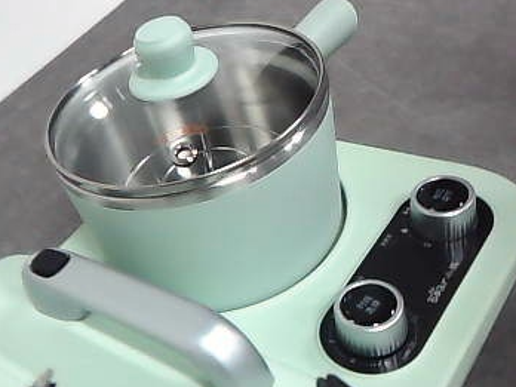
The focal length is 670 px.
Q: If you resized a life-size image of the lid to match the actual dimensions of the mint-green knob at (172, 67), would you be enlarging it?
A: No
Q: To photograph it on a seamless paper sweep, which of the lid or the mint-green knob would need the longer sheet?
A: The lid
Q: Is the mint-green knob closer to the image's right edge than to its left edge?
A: No
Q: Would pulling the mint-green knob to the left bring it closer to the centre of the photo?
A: No
